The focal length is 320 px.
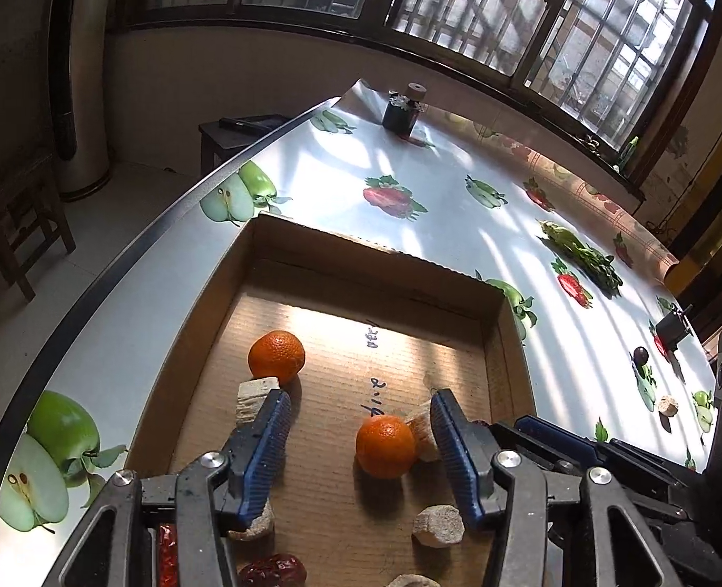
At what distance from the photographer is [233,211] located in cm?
24.2

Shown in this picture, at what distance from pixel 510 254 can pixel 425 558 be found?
325mm

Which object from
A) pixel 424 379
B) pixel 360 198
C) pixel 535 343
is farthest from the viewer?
pixel 360 198

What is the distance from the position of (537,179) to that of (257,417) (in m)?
0.660

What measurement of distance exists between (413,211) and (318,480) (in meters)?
0.284

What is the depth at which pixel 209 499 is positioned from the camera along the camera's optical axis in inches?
2.31

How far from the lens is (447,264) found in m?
0.298

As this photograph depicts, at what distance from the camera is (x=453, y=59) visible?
0.986 m

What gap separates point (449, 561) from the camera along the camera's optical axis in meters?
0.127

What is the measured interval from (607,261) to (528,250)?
17.6cm

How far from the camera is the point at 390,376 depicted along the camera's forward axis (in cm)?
19.8

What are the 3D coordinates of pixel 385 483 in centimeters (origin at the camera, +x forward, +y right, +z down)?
(15.2, 1.3, 10.2)

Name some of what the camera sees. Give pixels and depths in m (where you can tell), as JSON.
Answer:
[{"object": "small black cup", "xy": [673, 327]}, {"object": "dark plum", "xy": [640, 355]}, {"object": "shallow cardboard box", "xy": [373, 256], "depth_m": 0.225}, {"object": "orange", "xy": [385, 446], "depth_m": 0.140}, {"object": "dark jar", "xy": [403, 109], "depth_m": 0.477}]

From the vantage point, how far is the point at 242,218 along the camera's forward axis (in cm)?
24.7

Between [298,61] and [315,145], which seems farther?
[298,61]

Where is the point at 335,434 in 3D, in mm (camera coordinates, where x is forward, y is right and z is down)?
(164, -14, 76)

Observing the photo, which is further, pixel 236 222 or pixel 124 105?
pixel 124 105

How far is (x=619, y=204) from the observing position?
1.059 m
